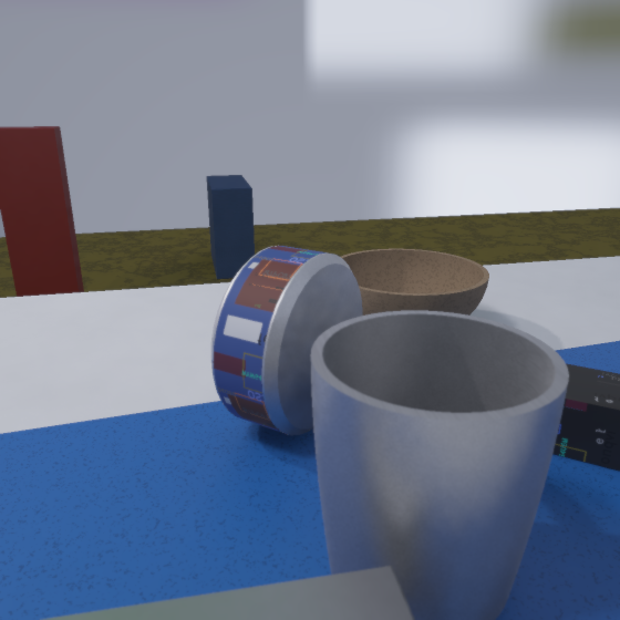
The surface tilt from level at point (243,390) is 79 deg.
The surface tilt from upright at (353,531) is 5 deg.
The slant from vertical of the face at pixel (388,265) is 17 deg.
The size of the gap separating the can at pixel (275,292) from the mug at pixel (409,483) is 2 centimeters.
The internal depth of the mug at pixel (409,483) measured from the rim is 7 centimeters.
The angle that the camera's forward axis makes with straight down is 69 deg.
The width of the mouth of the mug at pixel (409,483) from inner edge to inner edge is 7 centimeters.
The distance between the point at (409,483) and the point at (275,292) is 11 centimeters.
